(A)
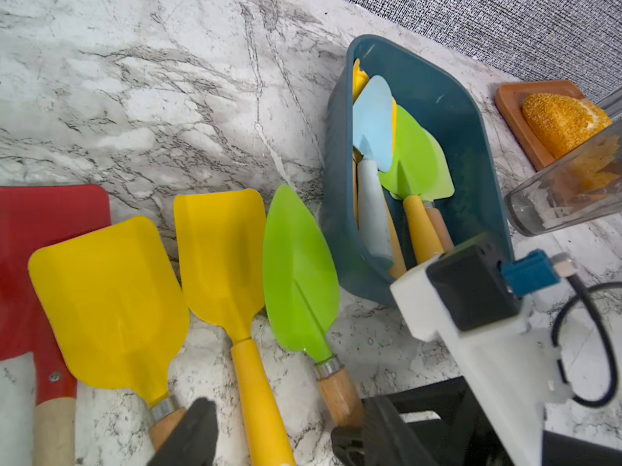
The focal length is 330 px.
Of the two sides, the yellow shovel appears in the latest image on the left.
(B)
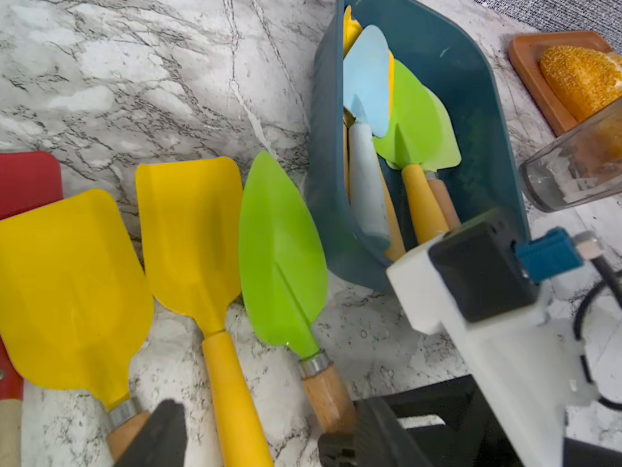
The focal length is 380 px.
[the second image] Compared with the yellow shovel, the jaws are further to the right in the image.
